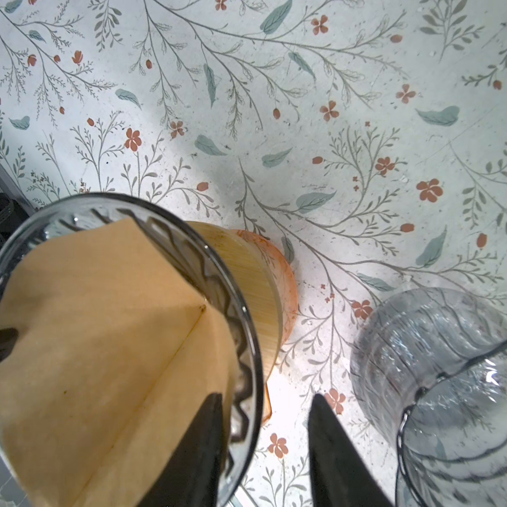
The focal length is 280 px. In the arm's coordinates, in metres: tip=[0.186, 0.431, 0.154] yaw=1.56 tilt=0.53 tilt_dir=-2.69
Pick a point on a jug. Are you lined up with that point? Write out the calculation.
Jug: at (464, 391)
Where the gripper would land: (263, 409)
Error right in the picture: about 0.115 m
Error up in the picture: about -0.050 m (as if seen from straight overhead; perspective puts the point's pixel above the landing spot)
Picture right, in the arm's axes = (cos(yaw), sin(yaw)) = (cos(1.56), sin(1.56)) = (0.011, 1.000)
Picture up, in the arm's axes = (-sin(yaw), cos(yaw)) = (-1.000, 0.011)
Move = error right * picture right + error up * picture up = 0.115 * (0.011, 1.000) + (-0.050) * (-1.000, 0.011) = (0.051, 0.114) m
New position = tip + move = (0.186, 0.431) + (0.051, 0.114) = (0.237, 0.545) m
Length of the move = sqrt(0.051^2 + 0.114^2) = 0.125 m
Lined up (within 0.02 m)? 0.125 >= 0.02, so no
